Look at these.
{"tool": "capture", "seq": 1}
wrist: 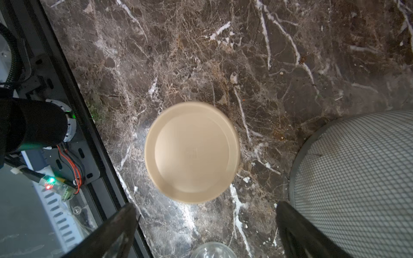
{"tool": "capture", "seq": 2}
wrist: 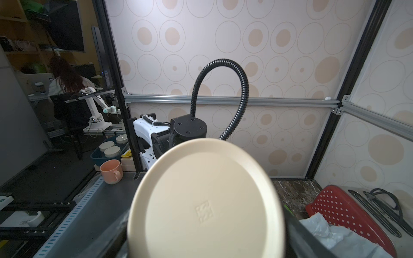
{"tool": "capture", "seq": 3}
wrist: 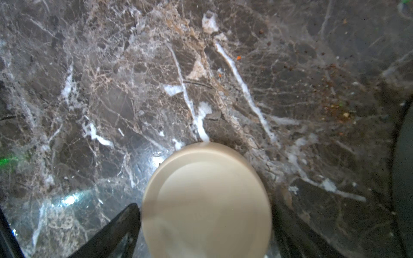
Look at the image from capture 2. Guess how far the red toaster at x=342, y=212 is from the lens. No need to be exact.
about 0.50 m
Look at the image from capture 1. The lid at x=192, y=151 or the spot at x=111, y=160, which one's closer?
the lid at x=192, y=151
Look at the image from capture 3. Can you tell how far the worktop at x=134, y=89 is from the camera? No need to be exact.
about 0.12 m
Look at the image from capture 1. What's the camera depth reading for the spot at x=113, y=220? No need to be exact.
about 0.08 m
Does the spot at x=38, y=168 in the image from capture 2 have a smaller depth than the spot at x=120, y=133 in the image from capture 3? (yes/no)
no
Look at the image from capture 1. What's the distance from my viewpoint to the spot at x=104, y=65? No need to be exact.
about 0.23 m
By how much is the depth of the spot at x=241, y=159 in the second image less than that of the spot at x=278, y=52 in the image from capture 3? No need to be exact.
0.02 m
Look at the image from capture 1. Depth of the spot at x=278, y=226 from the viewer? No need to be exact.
about 0.09 m
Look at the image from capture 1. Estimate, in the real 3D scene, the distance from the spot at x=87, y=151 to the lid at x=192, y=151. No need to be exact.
about 0.20 m
